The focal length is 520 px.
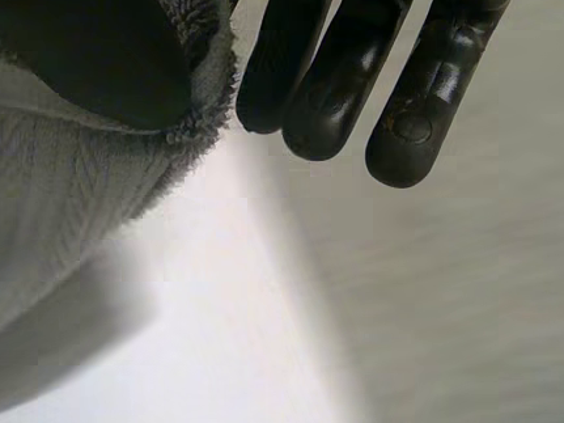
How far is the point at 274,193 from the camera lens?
64.6cm

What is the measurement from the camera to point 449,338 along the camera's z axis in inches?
24.27

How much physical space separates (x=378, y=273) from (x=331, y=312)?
3.12 inches

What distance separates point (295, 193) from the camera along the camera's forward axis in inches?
25.07

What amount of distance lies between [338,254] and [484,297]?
0.167 meters

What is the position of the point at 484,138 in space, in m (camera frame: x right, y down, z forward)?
(0.214, -0.079, 0.559)

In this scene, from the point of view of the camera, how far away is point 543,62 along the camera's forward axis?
0.527 meters

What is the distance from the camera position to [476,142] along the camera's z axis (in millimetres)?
562

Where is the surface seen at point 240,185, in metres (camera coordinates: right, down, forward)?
(-0.053, -0.033, 0.640)

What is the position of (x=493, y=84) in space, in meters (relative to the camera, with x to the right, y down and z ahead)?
(0.220, -0.133, 0.545)

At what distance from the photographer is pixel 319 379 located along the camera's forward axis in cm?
66.3

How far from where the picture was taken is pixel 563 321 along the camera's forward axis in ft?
1.887

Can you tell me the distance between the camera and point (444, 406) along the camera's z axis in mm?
635

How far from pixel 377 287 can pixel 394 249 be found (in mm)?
51

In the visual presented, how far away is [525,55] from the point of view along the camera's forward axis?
530mm

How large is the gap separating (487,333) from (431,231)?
129 mm

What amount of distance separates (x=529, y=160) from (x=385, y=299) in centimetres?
22.1

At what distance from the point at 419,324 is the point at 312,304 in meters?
0.128
